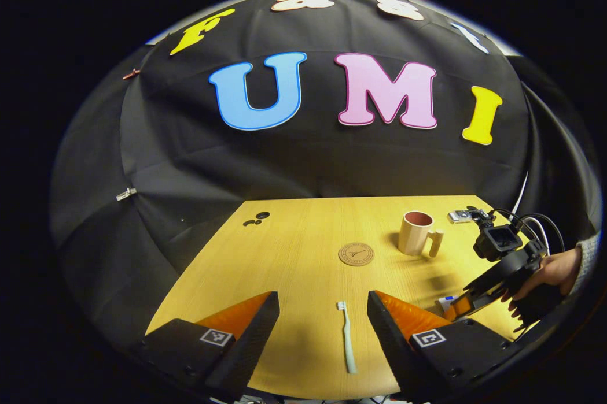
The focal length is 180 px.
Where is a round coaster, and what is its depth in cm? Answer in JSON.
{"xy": [356, 254], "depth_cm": 44.3}
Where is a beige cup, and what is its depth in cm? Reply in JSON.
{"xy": [416, 233], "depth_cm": 38.6}
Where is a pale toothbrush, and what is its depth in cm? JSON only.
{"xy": [348, 338], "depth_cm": 23.7}
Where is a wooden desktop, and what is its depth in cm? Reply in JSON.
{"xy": [302, 248], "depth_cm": 47.0}
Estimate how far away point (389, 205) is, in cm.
66.0
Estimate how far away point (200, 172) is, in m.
0.575
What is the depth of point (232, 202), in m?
0.703
